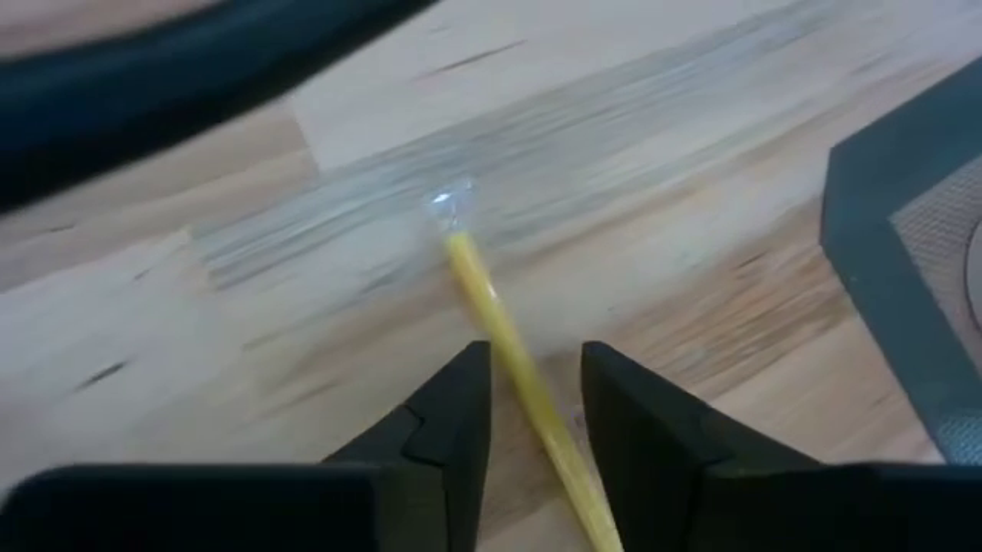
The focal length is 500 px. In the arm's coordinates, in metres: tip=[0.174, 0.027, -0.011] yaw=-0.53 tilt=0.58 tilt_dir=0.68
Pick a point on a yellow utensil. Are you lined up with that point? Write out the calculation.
Yellow utensil: pixel (494, 313)
Spot straight below the gripper: (524, 368)
Error right in the picture ≈ -0.007 m
Error up in the picture ≈ 0.013 m
Picture right, in the arm's axes = (cos(yaw), sin(yaw)) = (cos(-0.53), sin(-0.53)) = (0.863, -0.506)
Picture up, in the arm's axes = (-sin(yaw), cos(yaw)) = (0.506, 0.863)
Move = error right * picture right + error up * picture up = -0.007 * (0.863, -0.506) + 0.013 * (0.506, 0.863) = (0.001, 0.015) m
New position = tip + move = (0.174, 0.027) + (0.001, 0.015) = (0.175, 0.042) m
Distance to move = sqrt(0.001^2 + 0.015^2) = 0.015 m
Lined up (within 0.02 m)? 0.015 < 0.02, so yes
